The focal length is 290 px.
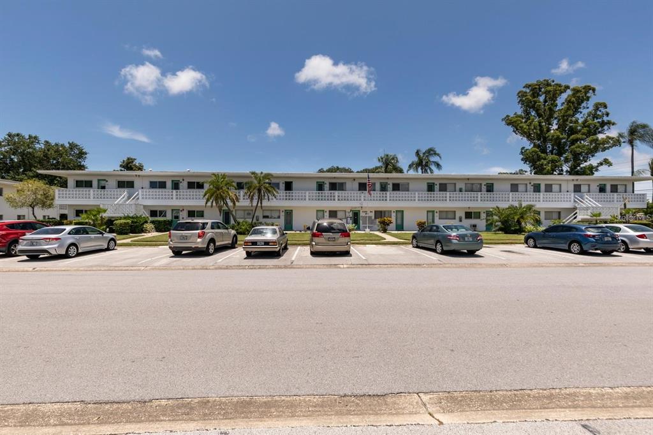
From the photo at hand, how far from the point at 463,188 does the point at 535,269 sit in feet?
78.0

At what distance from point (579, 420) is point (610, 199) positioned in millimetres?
41163

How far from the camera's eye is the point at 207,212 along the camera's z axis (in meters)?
32.1

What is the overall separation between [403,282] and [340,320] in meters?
4.07

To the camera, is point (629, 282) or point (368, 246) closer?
point (629, 282)

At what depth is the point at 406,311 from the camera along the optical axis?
5.96 metres

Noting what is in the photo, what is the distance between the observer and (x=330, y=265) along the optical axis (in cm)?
1215

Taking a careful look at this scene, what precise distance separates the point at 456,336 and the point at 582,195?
125 feet

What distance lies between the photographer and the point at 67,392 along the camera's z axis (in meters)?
3.21

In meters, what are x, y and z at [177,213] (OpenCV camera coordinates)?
(-16.26, -0.38, 31.91)

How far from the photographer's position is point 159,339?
4.61 metres

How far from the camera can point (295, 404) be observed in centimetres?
304

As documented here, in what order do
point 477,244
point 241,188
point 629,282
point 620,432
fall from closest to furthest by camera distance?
point 620,432 → point 629,282 → point 477,244 → point 241,188

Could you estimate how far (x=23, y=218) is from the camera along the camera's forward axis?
36.2 metres

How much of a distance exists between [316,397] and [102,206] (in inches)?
1410

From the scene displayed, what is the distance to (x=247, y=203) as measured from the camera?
30844mm

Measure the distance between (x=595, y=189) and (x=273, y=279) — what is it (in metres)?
40.7

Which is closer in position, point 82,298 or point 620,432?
point 620,432

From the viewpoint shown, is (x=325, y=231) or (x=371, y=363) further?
(x=325, y=231)

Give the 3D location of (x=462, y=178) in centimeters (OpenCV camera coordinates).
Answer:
(1514, -436, 3250)

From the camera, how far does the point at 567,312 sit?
230 inches

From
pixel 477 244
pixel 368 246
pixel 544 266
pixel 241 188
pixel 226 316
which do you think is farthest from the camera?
pixel 241 188

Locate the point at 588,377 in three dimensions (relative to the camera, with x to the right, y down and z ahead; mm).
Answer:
(3148, 1924, 3506)
